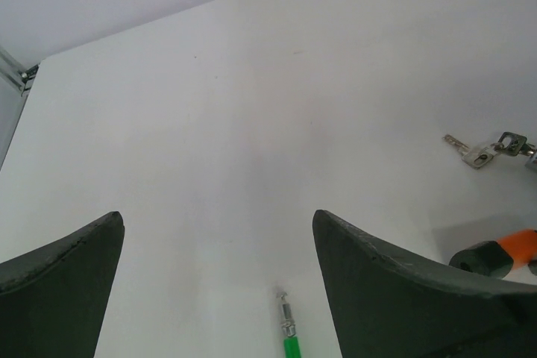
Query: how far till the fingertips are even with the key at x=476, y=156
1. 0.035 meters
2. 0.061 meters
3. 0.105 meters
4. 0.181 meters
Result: 3
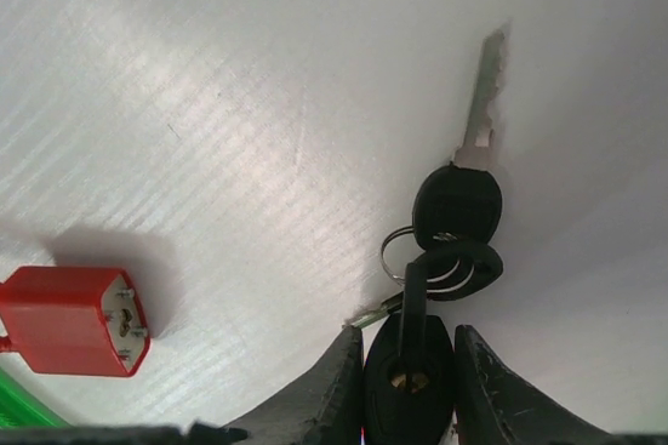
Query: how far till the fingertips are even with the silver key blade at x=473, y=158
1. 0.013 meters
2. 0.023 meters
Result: 2
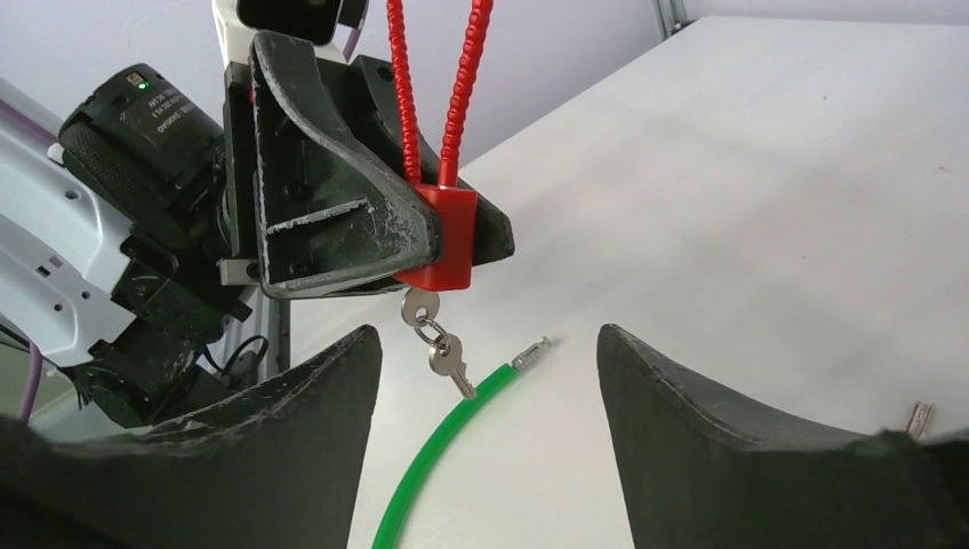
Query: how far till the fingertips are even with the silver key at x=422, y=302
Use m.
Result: 0.013 meters
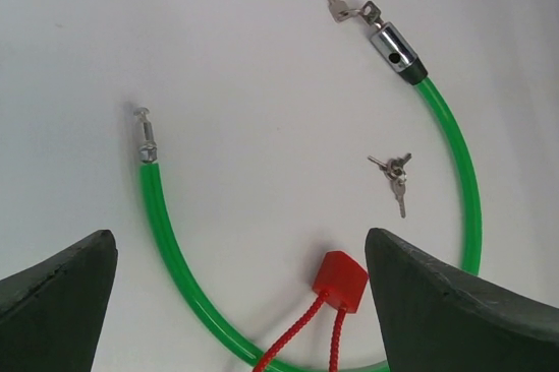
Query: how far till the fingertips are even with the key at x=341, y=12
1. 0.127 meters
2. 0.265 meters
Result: 2
